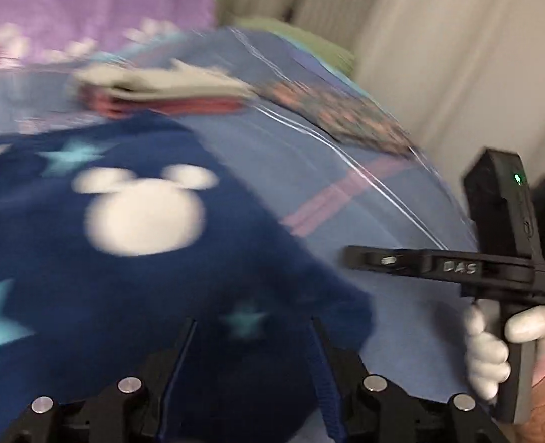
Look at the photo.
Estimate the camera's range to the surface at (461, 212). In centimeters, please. Somewhere near 48.7 centimeters.
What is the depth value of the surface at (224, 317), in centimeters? I'd estimate 15.6 centimeters.
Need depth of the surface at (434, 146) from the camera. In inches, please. Roughly 36.4 inches from the viewpoint.
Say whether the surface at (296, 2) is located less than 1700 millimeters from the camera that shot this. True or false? True.
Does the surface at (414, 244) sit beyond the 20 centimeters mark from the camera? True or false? True.
